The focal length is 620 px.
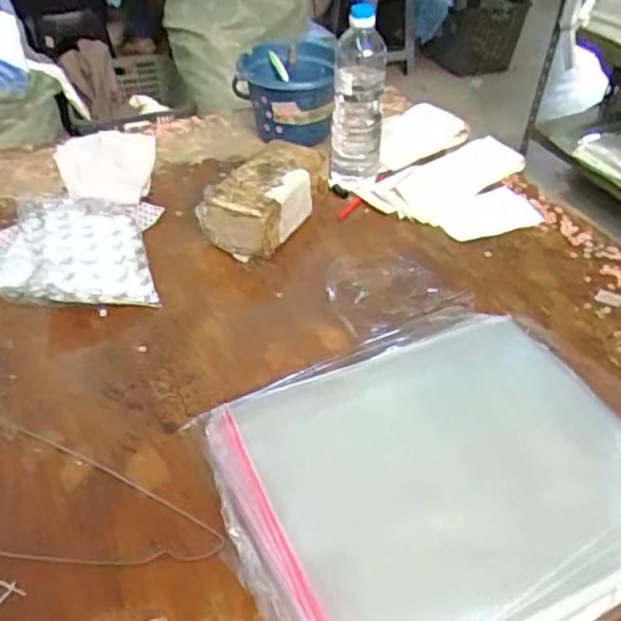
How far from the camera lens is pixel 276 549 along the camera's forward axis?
524 mm

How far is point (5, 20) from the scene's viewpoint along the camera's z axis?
173.0cm

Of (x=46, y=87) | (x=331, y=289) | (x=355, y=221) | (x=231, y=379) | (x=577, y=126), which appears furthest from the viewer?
(x=577, y=126)

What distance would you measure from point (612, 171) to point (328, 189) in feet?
4.342

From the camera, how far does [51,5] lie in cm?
208.6

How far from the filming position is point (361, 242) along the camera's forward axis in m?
0.872

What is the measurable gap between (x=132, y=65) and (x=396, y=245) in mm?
1727

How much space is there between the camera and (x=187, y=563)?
54.7cm

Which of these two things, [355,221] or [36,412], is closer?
[36,412]

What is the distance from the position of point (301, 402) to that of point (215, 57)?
1616 mm

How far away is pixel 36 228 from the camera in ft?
2.627

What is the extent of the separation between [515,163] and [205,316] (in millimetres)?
575

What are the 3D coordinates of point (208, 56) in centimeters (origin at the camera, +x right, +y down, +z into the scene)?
(-32.5, -80.6, 197.1)

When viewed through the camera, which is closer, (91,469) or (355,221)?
(91,469)

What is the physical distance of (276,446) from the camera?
0.602m

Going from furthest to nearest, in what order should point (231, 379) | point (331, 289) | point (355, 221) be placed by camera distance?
point (355, 221) → point (331, 289) → point (231, 379)

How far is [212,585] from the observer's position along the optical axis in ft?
1.742

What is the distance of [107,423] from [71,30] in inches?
78.33

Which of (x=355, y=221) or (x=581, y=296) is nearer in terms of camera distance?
(x=581, y=296)

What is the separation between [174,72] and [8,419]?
1594mm

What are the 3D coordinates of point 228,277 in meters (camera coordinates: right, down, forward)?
(-0.111, -0.045, 0.837)

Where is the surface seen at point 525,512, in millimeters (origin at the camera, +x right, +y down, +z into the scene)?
(195, 184, 554)

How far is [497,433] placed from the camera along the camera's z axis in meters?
0.615
